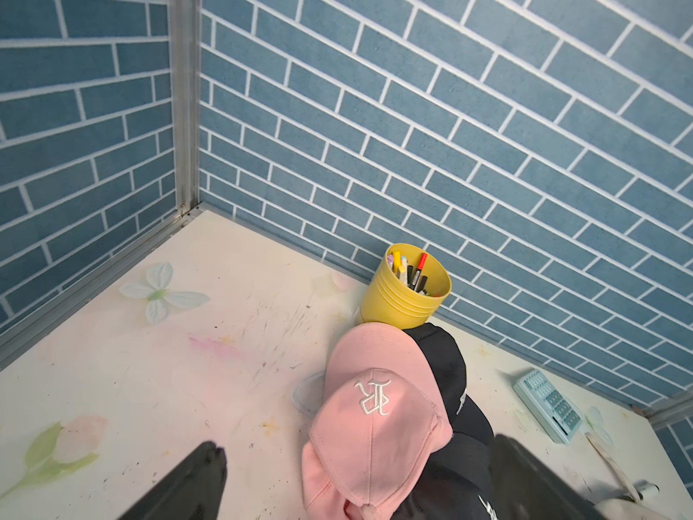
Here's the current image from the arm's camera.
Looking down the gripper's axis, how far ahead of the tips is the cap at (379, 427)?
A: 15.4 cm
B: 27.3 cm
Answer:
A
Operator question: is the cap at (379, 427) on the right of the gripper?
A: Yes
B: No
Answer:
A
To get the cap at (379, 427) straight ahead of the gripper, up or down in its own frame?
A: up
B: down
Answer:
B
